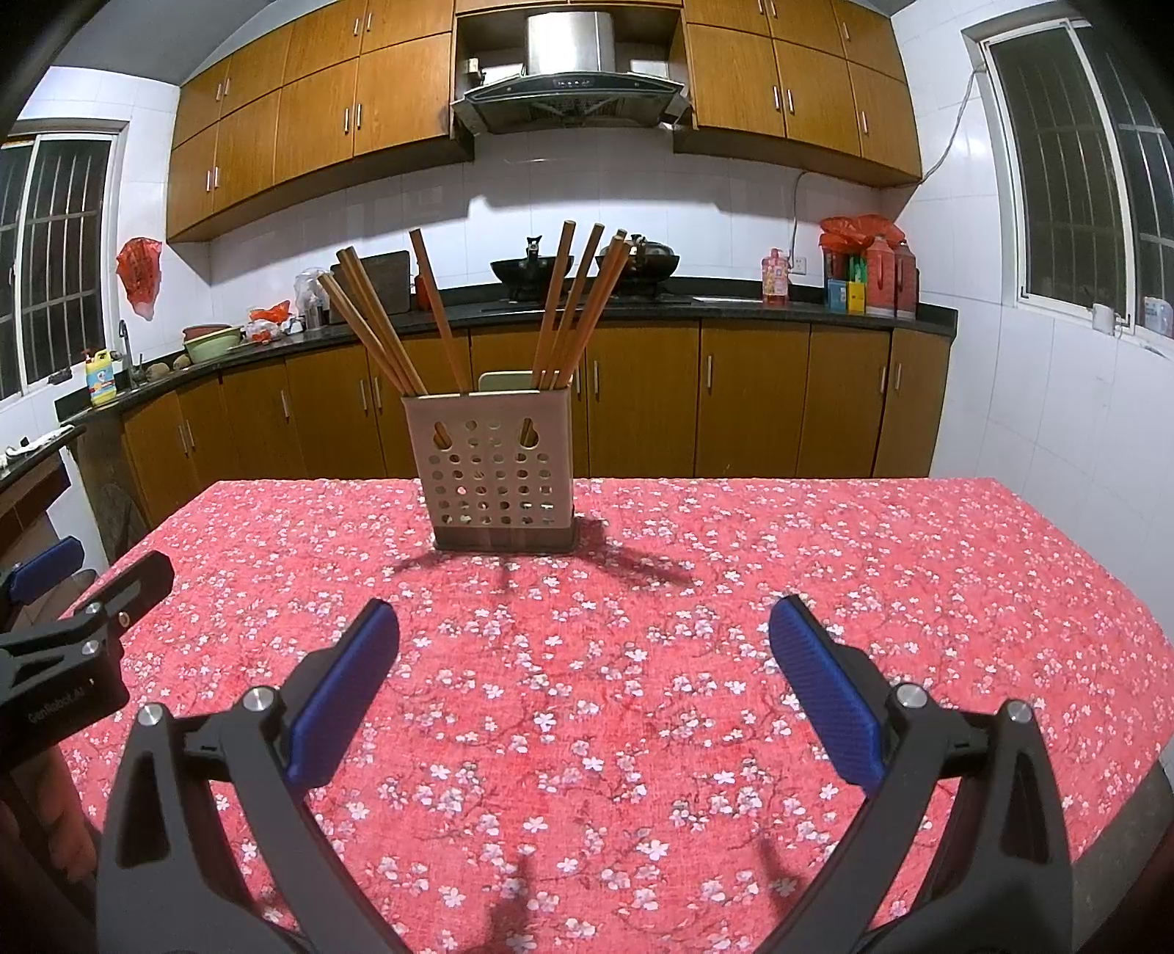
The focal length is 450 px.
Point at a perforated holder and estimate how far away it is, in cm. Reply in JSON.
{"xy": [491, 452], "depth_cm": 34.6}
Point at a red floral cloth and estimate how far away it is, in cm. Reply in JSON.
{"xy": [585, 756], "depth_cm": 20.4}
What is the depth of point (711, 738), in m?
0.21
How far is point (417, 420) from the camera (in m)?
0.33
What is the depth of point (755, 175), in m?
1.61
